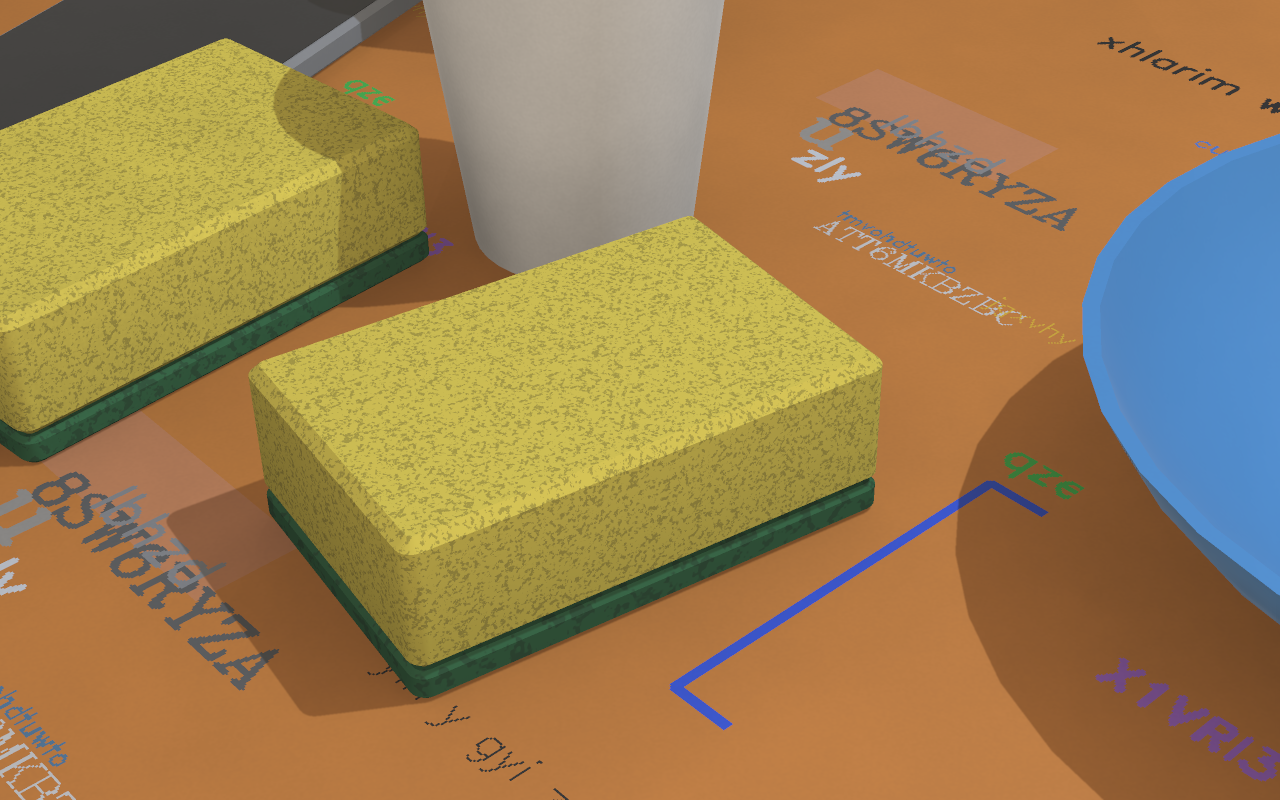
Looking at this photo, what's the depth of the sponge seen at [186, 232]? A rough figure will do. Answer: I'd estimate 39 centimeters.
what is distance of pixel [135, 48] to the camera
A rough figure will do. Answer: It's 51 centimeters away.
Which is nearer in depth, pixel [703, 424] or pixel [1125, 98]? Answer: Pixel [703, 424], it seems.
How much farther than pixel [1190, 646] is pixel [287, 123] from the camera? A rough figure will do. Answer: Pixel [287, 123] is 9 centimeters farther back.
Measure how far the sponge seen at [186, 232] and pixel [1190, 646] are from each other. A rough figure will do. Answer: 20 centimeters or so.
For this image, determine the depth of pixel [613, 465]. A rough figure will do. Answer: Estimated at 33 centimeters.
Report the point-to-point distance between pixel [1125, 98] and pixel [703, 424]. A rough figure will do. Answer: 21 centimeters or so.
Pixel [404, 677] — depth? A rough figure will do. Answer: The camera is 33 centimeters from pixel [404, 677].
